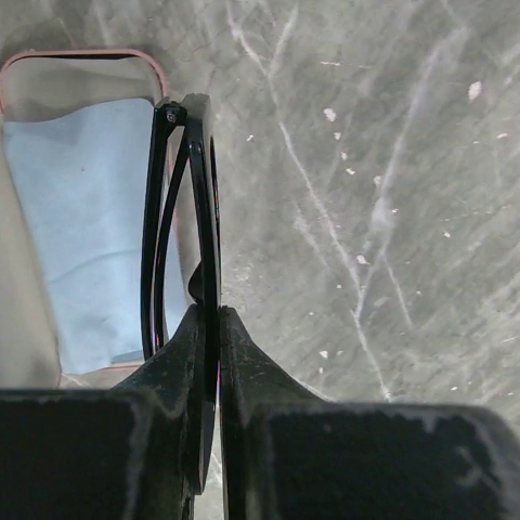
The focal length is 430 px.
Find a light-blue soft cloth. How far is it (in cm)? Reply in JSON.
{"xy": [79, 165], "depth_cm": 20.4}
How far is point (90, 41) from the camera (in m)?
0.18
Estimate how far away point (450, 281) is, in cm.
24.9
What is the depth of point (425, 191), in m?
0.22
